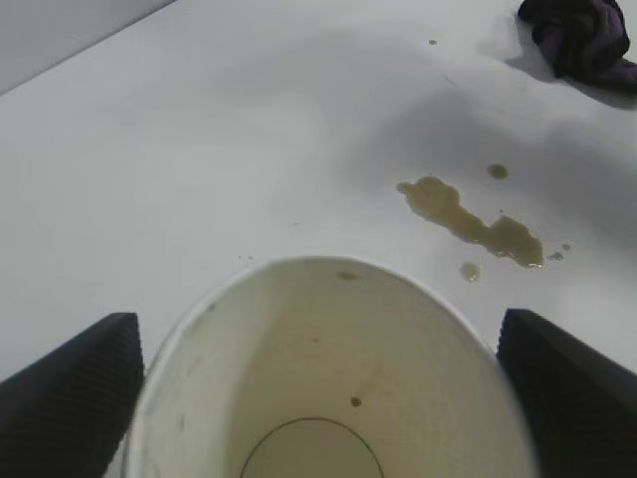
Operator: Estimate the distance from the camera to the spot at (604, 20). Report lengths in inches. Answer in a sentence.
Robot: Seen from the camera, the spot at (604, 20) lies at a depth of 12.6 inches.
Operator: How far away does the spot at (245, 62) sit from the point where this was shot? Report lengths in inches. Answer in a sentence.
Robot: The camera sees the spot at (245, 62) at a depth of 13.7 inches.
Operator: quick check: the spot at (91, 356) or the spot at (312, 209) closer to cam? Answer in a sentence.
Robot: Of the spot at (91, 356) and the spot at (312, 209), the lower depth value goes to the spot at (91, 356).
Operator: Can you tell how far the spot at (463, 251) is from the camera? Report lengths in inches. Answer in a sentence.
Robot: The image puts the spot at (463, 251) at a depth of 10.4 inches.
Operator: How far into the scene is the spot at (138, 200), counting from the camera? Report lengths in inches. Answer in a sentence.
Robot: By my estimate, the spot at (138, 200) is 10.8 inches from the camera.
